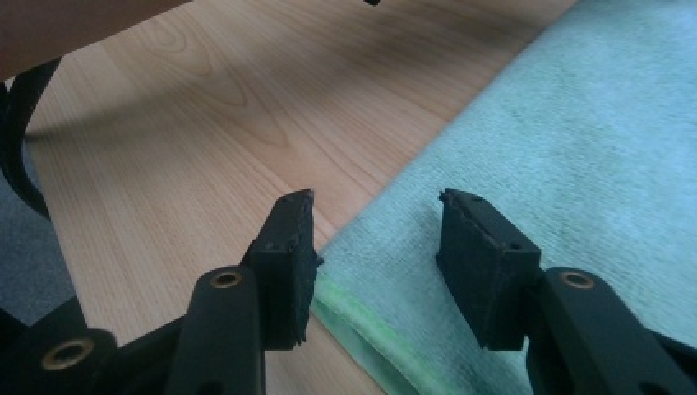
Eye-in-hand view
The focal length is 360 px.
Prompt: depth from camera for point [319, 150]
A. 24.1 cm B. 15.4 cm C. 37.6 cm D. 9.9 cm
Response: B

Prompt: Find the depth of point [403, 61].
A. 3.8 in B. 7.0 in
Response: B

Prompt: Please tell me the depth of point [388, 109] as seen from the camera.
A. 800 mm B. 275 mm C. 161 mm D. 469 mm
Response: C

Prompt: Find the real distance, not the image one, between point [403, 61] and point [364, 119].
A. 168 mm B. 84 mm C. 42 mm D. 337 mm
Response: C

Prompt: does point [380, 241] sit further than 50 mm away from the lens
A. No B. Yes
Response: B

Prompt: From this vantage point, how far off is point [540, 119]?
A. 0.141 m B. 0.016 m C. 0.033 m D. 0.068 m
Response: A

